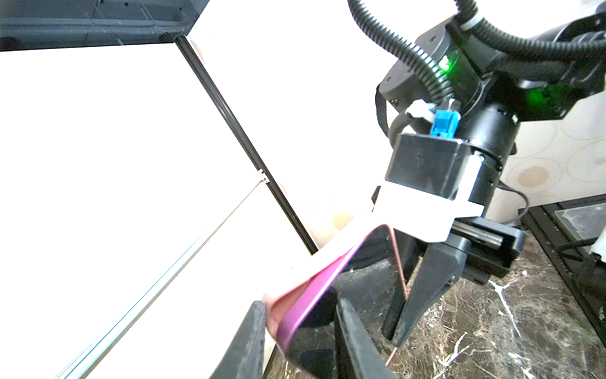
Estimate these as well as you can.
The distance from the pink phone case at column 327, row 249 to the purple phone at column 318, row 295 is 2.0 cm.
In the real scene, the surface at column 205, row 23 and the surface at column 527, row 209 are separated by 110.0 cm, point to point.
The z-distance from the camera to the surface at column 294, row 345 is 8.1 cm.
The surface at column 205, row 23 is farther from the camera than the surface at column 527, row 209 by 10.5 cm.
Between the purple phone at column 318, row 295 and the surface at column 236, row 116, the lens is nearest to the purple phone at column 318, row 295.
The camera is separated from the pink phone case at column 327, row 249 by 10.0 cm.
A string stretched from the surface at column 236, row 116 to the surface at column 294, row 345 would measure 84.6 cm.
